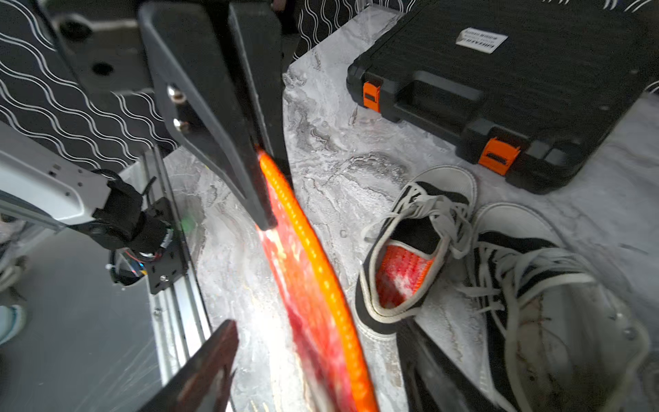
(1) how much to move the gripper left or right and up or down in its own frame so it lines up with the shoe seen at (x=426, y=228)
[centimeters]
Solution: The alignment correction needed for the shoe seen at (x=426, y=228) in the tool frame is 13.1 cm to the right and 6.7 cm down.
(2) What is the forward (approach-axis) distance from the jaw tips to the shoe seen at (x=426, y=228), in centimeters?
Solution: Along the gripper's pointing direction, the shoe seen at (x=426, y=228) lies ahead of the fingertips by 18.0 cm.
